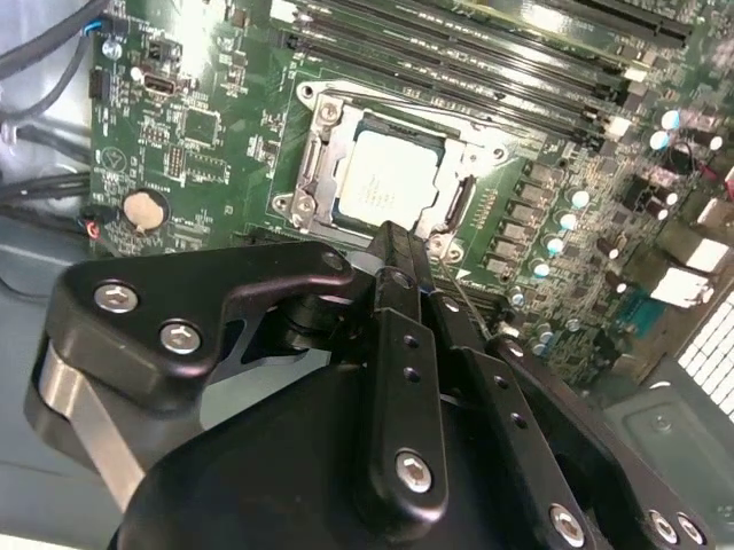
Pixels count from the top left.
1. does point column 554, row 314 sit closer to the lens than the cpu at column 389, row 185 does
no
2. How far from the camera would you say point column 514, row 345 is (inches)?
Roughly 4.7 inches from the viewpoint.
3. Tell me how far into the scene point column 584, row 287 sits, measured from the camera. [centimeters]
Close to 25.2 centimeters.
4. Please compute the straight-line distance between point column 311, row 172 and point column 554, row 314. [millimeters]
Roughly 159 millimeters.
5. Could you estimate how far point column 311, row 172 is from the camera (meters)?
Around 0.219 meters.
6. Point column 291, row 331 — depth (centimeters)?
It's about 10.8 centimeters away.
